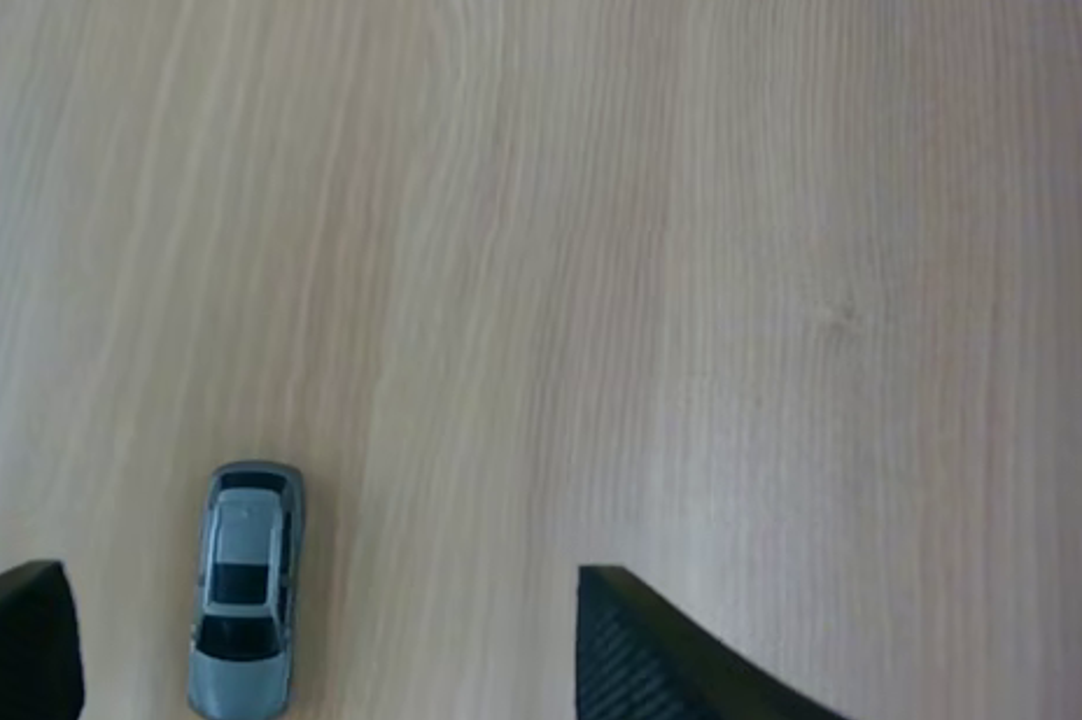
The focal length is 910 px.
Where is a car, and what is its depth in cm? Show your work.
Position in the image: (253, 506)
Endpoints: (197, 589), (295, 598)
Size in the image = √((295 − 197)² + (598 − 589)²) = 98 px
True size ≈ 2.5 cm
Distance = focal length × true size / size in the image = 910 × 2.5 / 98 = 23.2 cm
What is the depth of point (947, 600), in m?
0.270
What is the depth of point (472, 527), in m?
0.258
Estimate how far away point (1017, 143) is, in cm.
30.4
